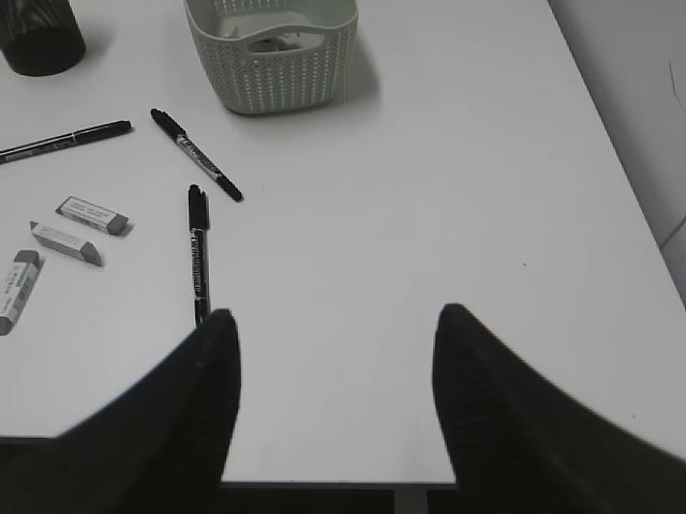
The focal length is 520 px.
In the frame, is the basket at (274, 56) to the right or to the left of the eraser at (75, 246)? Right.
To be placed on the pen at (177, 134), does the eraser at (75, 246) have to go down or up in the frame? Up.
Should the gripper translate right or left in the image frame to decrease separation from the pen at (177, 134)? Left.
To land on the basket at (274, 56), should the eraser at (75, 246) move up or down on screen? Up.
